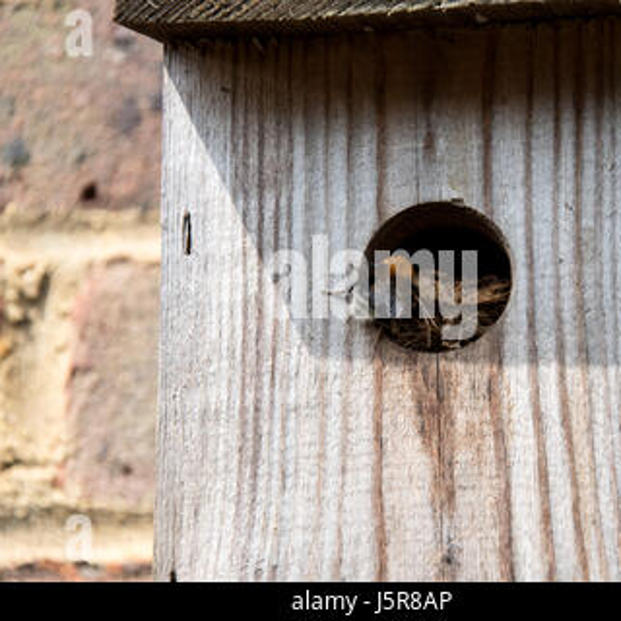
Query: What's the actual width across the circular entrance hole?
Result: 0.033 meters
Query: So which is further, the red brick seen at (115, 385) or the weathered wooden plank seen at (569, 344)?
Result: the red brick
